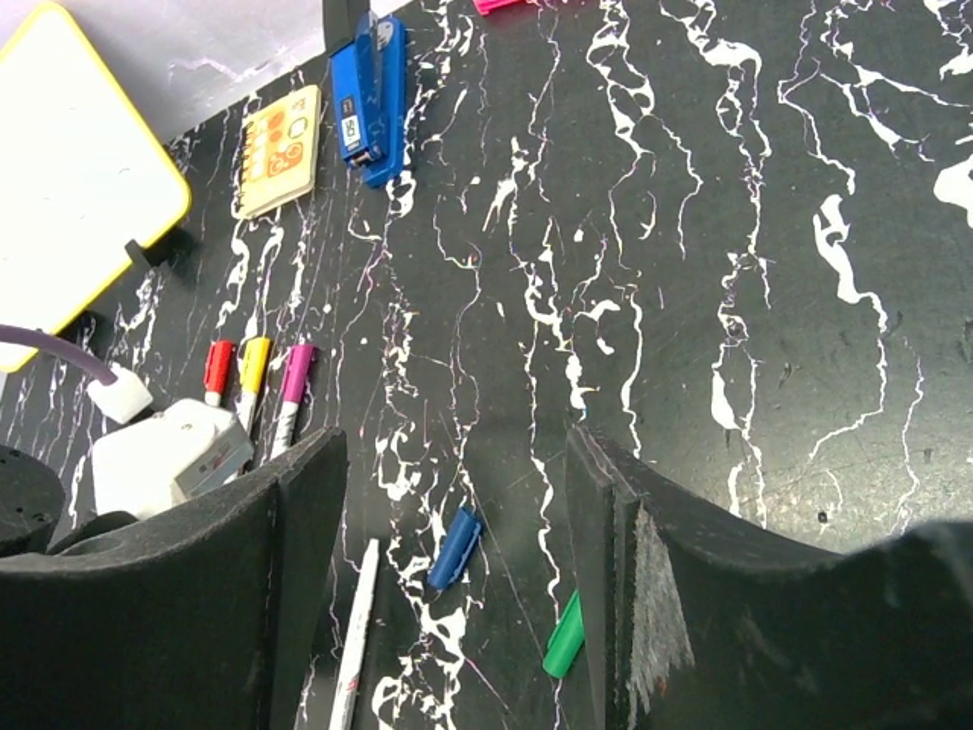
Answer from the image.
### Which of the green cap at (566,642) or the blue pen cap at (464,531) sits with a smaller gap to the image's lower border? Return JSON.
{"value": "the green cap"}

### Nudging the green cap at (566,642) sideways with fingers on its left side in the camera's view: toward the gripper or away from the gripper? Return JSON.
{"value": "away from the gripper"}

